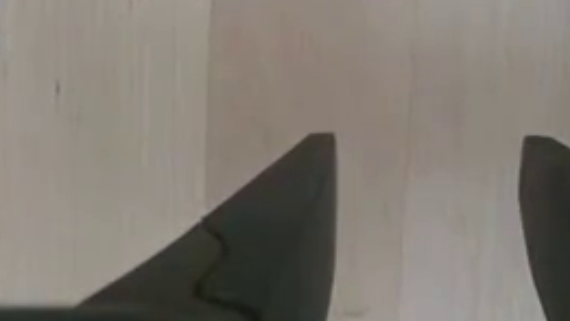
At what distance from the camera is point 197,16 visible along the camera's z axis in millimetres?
158

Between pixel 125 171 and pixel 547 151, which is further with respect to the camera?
pixel 125 171

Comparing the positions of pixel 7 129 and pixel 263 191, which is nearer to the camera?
pixel 263 191

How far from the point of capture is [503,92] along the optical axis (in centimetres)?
16.0

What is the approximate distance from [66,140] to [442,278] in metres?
0.092

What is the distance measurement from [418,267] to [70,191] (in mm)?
82

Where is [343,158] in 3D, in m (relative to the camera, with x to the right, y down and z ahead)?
(0.014, -0.001, 0.164)

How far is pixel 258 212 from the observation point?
0.261 feet

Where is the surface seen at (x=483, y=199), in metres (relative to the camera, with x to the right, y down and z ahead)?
(0.047, 0.009, 0.166)

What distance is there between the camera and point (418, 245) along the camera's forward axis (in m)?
0.169

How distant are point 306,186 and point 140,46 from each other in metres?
0.086

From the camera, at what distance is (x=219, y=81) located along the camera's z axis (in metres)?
0.161

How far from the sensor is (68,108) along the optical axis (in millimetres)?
163

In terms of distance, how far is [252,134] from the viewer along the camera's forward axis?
0.164 m

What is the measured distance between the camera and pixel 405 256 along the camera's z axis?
0.170 metres

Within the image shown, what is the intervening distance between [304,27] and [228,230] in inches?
3.57

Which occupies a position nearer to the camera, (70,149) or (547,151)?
(547,151)

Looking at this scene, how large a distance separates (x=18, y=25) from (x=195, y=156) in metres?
0.048

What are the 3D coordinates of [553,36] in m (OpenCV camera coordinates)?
(0.062, -0.029, 0.156)

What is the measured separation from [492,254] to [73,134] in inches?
3.98

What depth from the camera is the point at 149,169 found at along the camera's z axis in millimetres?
166
